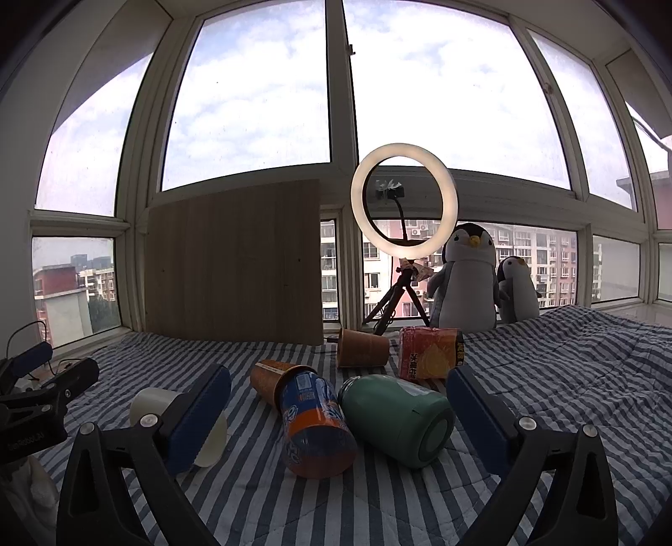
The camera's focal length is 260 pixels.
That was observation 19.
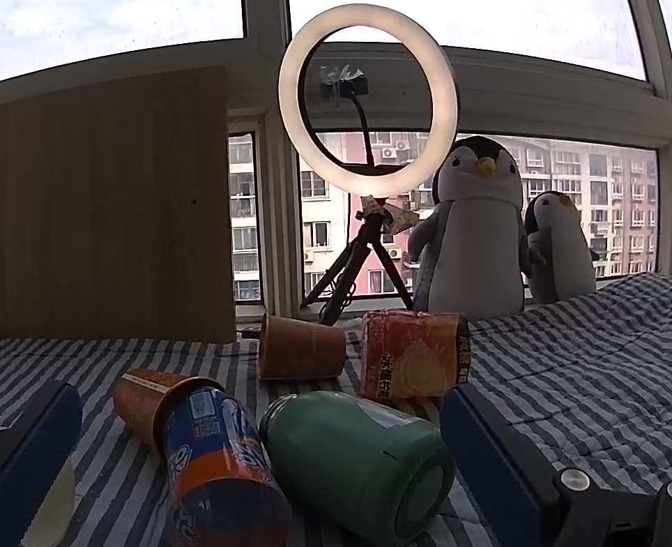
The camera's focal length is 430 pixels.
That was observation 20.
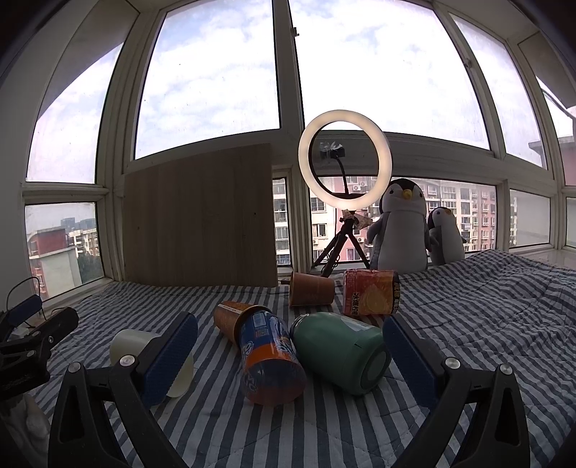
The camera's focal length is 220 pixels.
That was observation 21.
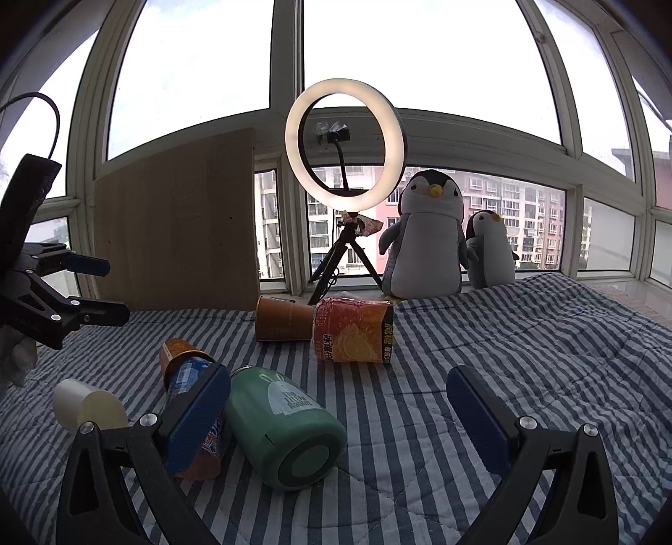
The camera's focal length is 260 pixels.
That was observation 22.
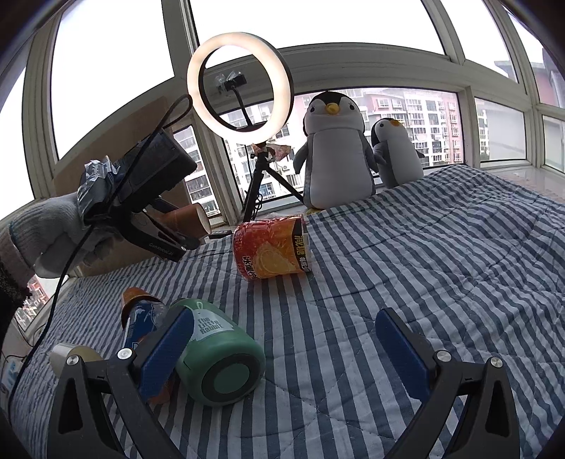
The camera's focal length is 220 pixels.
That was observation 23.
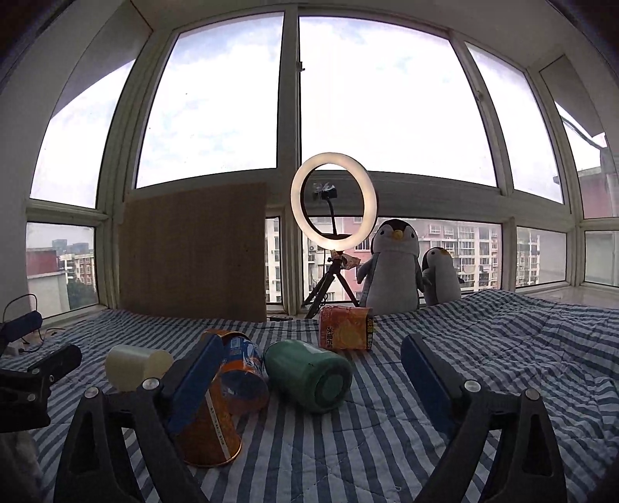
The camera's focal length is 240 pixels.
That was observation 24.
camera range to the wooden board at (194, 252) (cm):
65.2
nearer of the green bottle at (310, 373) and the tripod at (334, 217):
green bottle
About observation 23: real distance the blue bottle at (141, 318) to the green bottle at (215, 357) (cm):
13.2
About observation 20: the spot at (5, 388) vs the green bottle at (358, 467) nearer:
green bottle at (358, 467)
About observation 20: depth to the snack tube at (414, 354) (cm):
36.7
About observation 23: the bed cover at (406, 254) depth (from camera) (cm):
27.5
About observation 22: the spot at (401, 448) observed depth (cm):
19.7
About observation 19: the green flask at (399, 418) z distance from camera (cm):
19.9
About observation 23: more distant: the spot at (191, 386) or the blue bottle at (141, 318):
blue bottle at (141, 318)
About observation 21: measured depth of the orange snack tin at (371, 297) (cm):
34.1
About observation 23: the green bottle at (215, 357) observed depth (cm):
13.9
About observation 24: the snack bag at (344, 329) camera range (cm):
40.3
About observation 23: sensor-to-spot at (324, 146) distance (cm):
45.2
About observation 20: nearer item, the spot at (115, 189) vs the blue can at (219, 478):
blue can at (219, 478)
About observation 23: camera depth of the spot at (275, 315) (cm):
25.2
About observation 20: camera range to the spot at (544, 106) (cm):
66.6
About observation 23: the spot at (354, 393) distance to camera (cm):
14.2
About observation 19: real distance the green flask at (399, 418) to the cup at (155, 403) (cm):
23.2
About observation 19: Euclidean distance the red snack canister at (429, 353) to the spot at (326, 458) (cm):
22.1
